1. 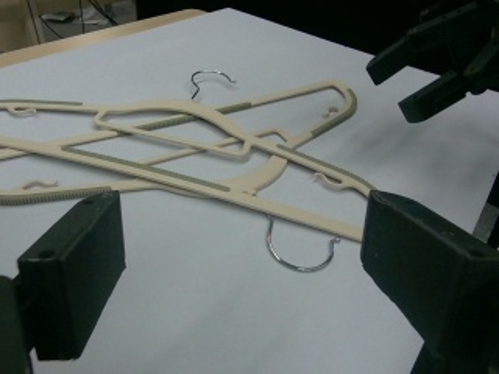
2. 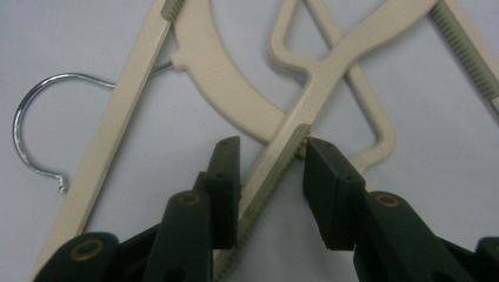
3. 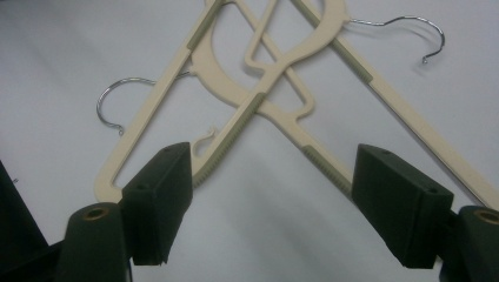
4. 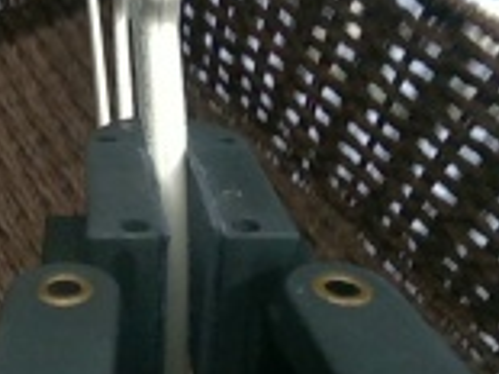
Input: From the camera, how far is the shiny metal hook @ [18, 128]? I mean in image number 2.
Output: 11.5 centimetres
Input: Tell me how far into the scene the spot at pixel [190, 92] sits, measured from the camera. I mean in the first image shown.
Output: 39.3 centimetres
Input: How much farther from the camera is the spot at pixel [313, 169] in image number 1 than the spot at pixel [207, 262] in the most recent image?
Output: 23.2 centimetres
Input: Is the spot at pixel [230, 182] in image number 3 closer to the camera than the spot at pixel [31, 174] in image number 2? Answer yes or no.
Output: no
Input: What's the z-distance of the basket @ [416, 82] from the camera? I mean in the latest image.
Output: 24.1 centimetres
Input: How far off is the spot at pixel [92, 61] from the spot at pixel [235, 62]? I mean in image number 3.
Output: 12.5 centimetres
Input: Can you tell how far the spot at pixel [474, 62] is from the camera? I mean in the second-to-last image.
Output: 20.9 centimetres
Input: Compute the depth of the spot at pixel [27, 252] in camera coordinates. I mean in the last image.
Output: 27.0 centimetres
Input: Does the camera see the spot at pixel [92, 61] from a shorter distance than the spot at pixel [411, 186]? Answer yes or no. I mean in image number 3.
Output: no
